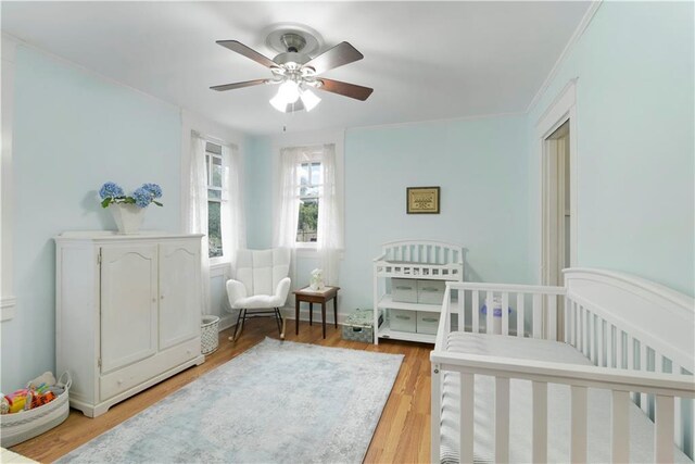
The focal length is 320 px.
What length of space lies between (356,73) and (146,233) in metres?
2.18

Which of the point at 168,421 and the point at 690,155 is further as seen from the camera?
the point at 168,421

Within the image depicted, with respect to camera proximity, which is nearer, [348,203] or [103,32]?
[103,32]

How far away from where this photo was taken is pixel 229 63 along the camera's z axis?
2.29 meters

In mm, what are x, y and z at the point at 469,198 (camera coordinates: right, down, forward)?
(1335, -368, 3512)

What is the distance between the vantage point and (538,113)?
2.85 metres

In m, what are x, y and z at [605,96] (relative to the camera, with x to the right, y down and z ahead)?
(1.27, -0.67, 1.59)

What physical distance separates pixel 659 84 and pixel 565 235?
179cm

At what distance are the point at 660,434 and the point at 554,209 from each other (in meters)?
2.25

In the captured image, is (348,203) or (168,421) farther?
(348,203)

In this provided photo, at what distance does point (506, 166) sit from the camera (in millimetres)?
3377

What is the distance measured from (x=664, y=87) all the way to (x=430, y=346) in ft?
9.06

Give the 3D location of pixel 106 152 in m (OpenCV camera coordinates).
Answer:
(-1.93, -0.63, 2.57)

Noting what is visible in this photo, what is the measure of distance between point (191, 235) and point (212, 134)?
140cm

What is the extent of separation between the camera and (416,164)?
3.69m

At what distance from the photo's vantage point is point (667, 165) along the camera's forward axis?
1.15 meters

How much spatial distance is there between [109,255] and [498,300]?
320cm

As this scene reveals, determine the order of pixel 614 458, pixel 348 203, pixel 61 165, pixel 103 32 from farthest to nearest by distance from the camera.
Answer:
pixel 348 203 > pixel 61 165 > pixel 103 32 > pixel 614 458

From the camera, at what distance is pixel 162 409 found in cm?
213

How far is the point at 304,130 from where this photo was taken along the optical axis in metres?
4.07

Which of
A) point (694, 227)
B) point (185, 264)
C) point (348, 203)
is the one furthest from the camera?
point (348, 203)

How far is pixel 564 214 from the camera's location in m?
2.72

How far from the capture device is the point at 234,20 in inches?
70.5
